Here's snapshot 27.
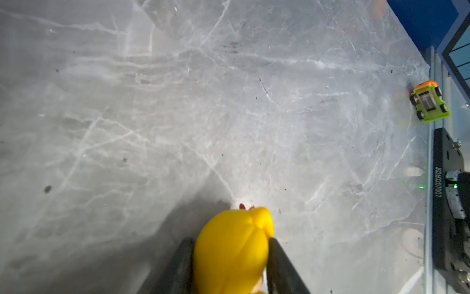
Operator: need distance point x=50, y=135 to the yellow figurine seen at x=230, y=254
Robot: 8.8 cm
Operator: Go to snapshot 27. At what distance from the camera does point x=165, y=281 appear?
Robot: 7.1 cm
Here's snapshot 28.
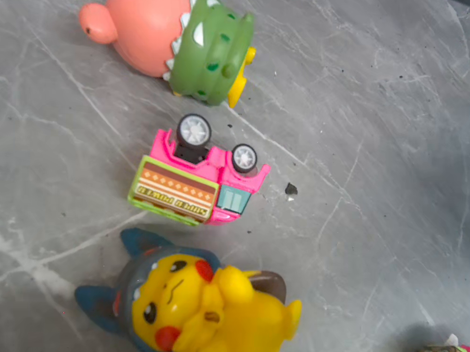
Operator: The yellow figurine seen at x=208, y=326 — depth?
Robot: 9.8 cm
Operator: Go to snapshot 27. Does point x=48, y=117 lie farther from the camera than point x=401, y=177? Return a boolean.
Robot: False
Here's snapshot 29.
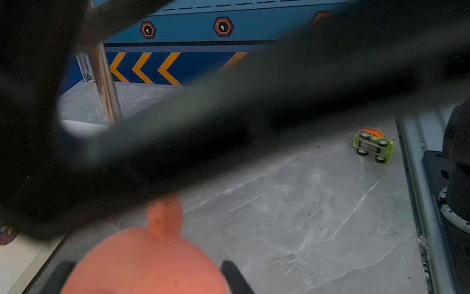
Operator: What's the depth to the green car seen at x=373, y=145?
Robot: 50.6 cm
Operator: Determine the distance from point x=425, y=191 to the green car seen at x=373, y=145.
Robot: 7.5 cm
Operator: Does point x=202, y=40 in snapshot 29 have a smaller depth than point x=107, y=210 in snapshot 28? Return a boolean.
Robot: False
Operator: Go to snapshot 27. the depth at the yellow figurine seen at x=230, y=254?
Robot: 8.4 cm
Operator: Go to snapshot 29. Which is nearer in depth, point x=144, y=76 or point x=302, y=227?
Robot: Point x=302, y=227
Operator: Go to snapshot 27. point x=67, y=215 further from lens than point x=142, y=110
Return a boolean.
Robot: False
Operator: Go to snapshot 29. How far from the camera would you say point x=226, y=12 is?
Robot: 67.8 cm
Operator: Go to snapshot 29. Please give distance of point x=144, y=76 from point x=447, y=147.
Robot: 66.3 cm
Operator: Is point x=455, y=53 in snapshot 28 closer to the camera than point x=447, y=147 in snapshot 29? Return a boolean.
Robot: True
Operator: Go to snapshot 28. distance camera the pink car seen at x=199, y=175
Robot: 12.4 cm
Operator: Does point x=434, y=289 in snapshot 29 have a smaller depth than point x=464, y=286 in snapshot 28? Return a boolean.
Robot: False
